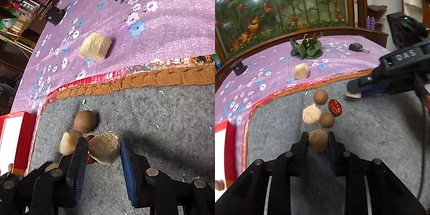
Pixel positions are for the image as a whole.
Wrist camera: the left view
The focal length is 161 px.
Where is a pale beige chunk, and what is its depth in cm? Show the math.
Location: (105, 147)
Opposite edges: (102, 132), (103, 164)
Size in the image = √((103 - 102)² + (164 - 132)²) = 32 px
Real size ≈ 2.5 cm
Depth = focal length × real size / size in the image = 161 × 2.5 / 32 = 12.6 cm
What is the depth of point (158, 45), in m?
0.15
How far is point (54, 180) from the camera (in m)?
0.07
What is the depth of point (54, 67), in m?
0.34
